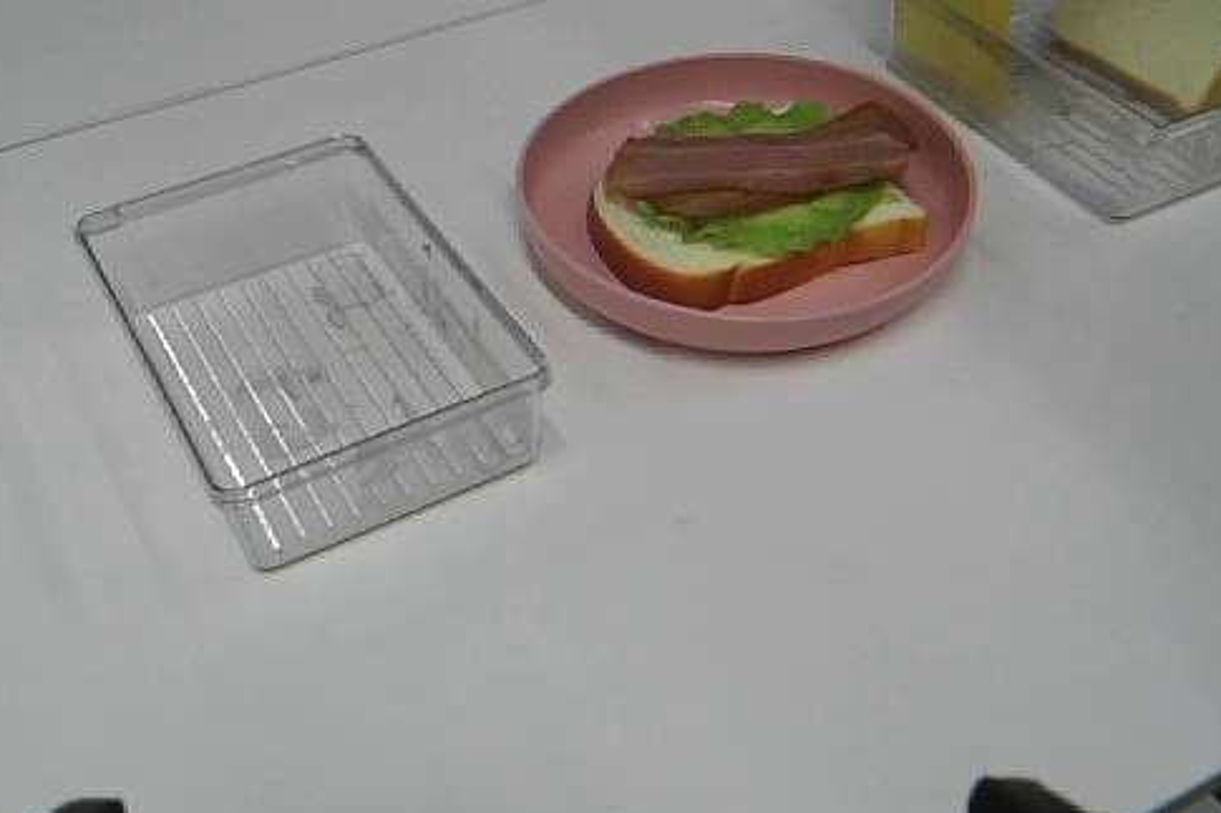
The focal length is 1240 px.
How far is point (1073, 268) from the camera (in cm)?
57.1
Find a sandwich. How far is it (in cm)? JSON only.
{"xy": [716, 212], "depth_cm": 55.2}
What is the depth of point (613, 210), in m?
0.570
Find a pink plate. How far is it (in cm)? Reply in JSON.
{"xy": [572, 144], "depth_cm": 61.9}
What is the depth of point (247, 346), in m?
0.550
